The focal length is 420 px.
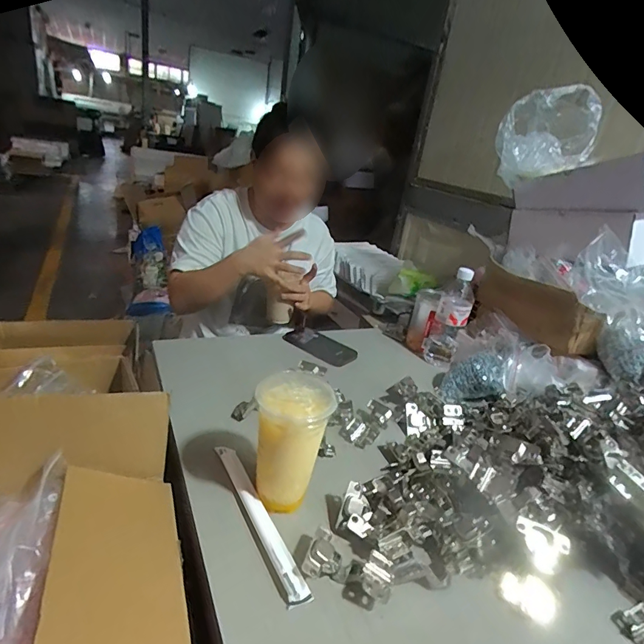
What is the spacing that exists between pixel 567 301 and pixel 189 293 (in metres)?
0.80

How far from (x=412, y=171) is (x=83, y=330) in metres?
1.19

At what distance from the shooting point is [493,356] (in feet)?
2.62

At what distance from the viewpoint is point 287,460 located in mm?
470

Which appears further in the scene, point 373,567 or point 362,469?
point 362,469

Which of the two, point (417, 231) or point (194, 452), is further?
point (417, 231)

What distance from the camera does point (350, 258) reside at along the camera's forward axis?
1.48m

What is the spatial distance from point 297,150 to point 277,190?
0.360 ft

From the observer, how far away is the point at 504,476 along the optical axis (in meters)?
0.52

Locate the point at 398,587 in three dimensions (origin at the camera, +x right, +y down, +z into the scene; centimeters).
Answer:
(7.9, 27.6, 43.2)

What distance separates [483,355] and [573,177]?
40.6cm

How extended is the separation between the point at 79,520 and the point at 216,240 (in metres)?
0.69

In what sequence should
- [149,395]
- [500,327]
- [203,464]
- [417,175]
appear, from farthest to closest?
1. [417,175]
2. [500,327]
3. [203,464]
4. [149,395]

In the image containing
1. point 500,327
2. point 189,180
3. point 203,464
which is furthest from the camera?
point 189,180

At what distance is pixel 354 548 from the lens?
1.563ft

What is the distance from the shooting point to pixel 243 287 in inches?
40.81

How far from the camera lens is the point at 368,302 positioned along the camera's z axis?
1517 millimetres

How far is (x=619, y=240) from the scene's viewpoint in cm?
75.6

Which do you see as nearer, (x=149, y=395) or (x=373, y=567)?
(x=373, y=567)

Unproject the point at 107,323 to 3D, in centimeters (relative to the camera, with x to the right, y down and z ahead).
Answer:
(-51.2, 0.4, 99.6)

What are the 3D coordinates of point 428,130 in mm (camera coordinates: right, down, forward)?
(366, -662, 1439)

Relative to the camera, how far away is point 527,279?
2.866 ft

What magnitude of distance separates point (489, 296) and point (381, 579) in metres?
0.71
